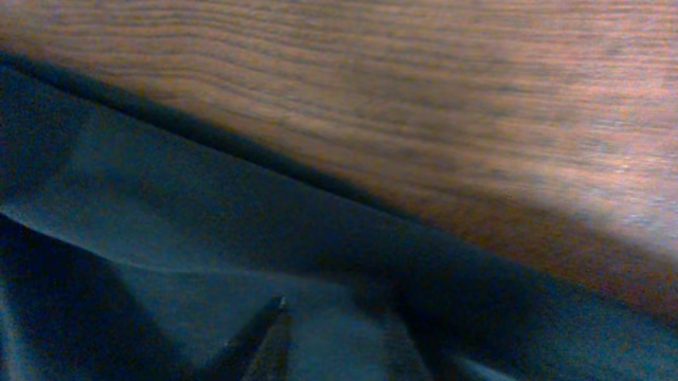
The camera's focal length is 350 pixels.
Straight-line range from the fingertips to the black fabric at (213, 234): 0.058 metres.
I need to move sideways to line up with the plain grey garment at (165, 205), and the move is 0.068 metres to the left.
The forward offset of the plain grey garment at (165, 205) from the gripper's fingertips along the tool axis is 0.049 metres.
